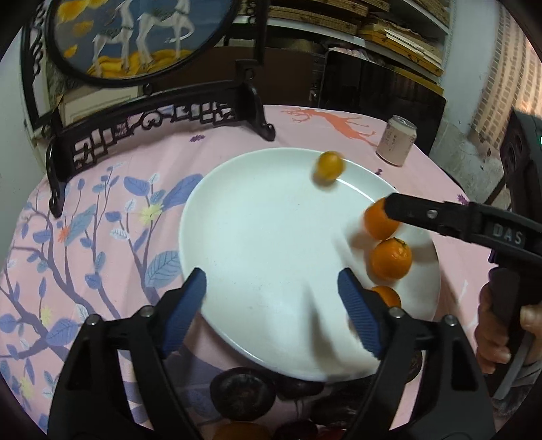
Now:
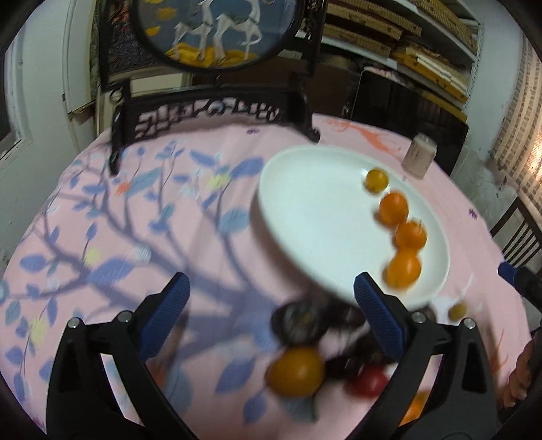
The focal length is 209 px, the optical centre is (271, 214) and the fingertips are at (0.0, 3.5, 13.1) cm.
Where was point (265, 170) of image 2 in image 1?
[193, 195]
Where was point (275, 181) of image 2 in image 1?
[211, 204]
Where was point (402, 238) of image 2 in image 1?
[380, 265]
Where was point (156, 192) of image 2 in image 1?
[91, 236]
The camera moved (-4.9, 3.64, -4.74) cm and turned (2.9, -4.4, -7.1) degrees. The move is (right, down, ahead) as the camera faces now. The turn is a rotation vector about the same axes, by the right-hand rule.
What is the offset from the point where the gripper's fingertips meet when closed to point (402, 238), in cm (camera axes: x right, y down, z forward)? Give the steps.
In image 1: (380, 265)
Lens distortion: significant, but it mostly cancels in the depth
Corrected for the turn = (380, 265) rotated by (-2.9, 4.4, 7.1) degrees = (395, 294)
Shift in y = 294 - 238 = 56 px
Pixels from centre = 294 - 214 = 80 px
Depth = (focal length · move down - pixels from centre · move ahead) / shift = (209 · 3.64 - 80 · (-4.74)) / 56 = (760.76 - (-379.2)) / 56 = 1139.96 / 56 = 20.4 cm
Right of the camera ≈ 15.2 cm
Down from the camera ≈ 2.8 cm
From the fingertips = (right, down, depth) - fingertips = (15.2, 2.8, 20.4) - (0.0, 3.5, 13.1) = (15.2, -0.7, 7.3) cm
Is that point where the fingertips would close? no
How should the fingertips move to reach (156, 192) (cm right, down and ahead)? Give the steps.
In image 1: (91, 236)
Lens distortion: too large to triangulate
Estimated depth ≈ 23.0 cm
Right of the camera ≈ -14.2 cm
Down from the camera ≈ -2.7 cm
From the fingertips = (right, down, depth) - fingertips = (-14.2, -2.7, 23.0) - (0.0, 3.5, 13.1) = (-14.2, -6.2, 9.9) cm
Is that point where the fingertips would close? no
